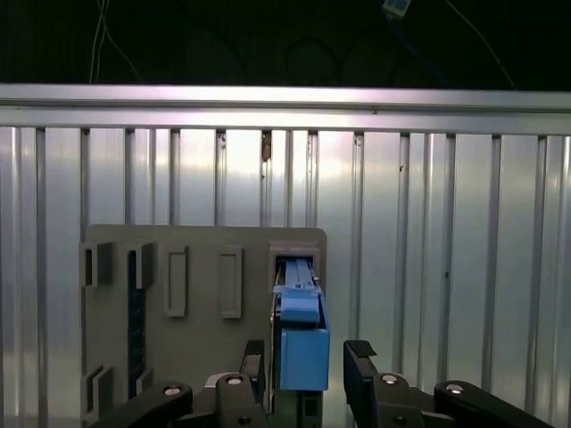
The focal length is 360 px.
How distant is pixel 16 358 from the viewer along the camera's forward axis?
1.041 ft

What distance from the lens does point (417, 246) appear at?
1.020 ft

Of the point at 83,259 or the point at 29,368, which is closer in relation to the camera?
the point at 83,259

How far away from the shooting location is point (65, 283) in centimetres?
31.4

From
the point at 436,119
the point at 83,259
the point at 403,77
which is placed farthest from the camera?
the point at 403,77

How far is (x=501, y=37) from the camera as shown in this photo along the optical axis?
106.7 cm

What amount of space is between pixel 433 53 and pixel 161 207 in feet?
3.488

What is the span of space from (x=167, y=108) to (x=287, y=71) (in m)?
0.851

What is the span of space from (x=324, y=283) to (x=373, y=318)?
0.055 meters

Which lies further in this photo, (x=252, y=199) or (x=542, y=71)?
(x=542, y=71)

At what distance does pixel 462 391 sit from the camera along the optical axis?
0.354 feet

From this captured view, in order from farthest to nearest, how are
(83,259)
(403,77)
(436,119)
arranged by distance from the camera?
(403,77) → (436,119) → (83,259)

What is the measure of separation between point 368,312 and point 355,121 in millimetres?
167

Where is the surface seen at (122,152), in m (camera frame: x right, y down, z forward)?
(-0.141, -0.058, 0.309)

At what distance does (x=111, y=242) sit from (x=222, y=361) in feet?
0.461

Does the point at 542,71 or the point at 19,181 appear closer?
the point at 19,181

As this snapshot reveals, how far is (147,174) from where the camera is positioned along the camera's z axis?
31.1cm

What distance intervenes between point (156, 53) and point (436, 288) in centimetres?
108.6

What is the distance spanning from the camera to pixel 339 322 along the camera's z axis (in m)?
0.313

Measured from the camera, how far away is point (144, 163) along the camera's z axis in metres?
0.310

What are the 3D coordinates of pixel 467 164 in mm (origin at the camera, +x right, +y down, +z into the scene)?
(161, -47, 308)

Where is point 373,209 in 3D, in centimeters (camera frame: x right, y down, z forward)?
(7.9, -0.8, 31.0)

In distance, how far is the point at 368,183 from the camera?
1.013 ft
